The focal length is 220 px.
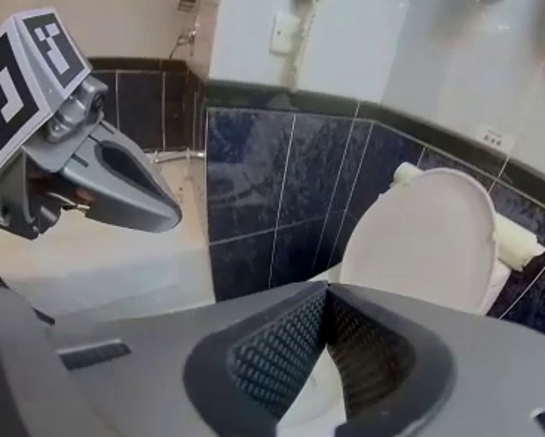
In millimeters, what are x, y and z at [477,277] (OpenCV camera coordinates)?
(381, 137, 324)

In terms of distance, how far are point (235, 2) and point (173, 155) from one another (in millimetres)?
748

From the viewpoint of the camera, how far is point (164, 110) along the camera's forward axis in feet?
3.565

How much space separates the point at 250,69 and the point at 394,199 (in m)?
0.460

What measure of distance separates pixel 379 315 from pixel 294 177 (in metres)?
0.652

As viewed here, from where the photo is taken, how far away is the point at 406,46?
0.492 m

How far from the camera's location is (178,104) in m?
1.097

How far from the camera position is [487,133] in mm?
367

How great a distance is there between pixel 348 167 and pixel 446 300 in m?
0.561

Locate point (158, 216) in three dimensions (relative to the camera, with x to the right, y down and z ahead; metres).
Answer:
(-0.096, 0.001, 0.188)

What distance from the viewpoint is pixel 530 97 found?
0.242 meters

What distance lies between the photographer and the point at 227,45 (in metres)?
0.397

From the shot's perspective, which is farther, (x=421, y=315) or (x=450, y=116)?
(x=450, y=116)

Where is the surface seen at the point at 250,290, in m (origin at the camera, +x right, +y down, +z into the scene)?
(-0.099, 0.306, 0.983)

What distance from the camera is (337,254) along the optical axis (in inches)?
43.39

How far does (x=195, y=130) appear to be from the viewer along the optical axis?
65.3 centimetres

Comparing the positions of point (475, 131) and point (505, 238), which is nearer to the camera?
point (505, 238)

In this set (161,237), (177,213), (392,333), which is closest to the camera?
(392,333)

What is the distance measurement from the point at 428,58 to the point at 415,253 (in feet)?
1.868

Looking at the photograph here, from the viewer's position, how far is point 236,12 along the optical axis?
1.163 feet

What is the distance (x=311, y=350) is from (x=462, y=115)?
2.161 ft

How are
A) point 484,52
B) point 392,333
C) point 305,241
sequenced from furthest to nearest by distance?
point 305,241, point 484,52, point 392,333

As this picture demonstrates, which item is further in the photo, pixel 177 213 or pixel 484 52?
pixel 484 52
